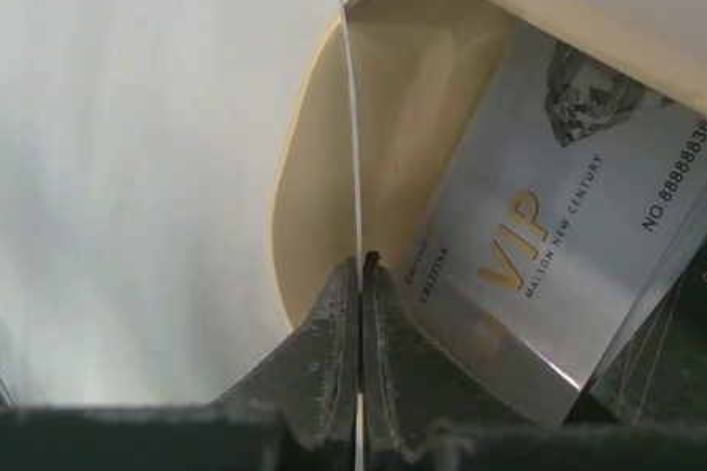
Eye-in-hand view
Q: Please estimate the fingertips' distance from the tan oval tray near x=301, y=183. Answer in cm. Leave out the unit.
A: 3.6
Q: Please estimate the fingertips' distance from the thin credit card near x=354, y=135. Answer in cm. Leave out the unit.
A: 4.0
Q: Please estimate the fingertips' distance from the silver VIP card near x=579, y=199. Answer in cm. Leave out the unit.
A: 5.2
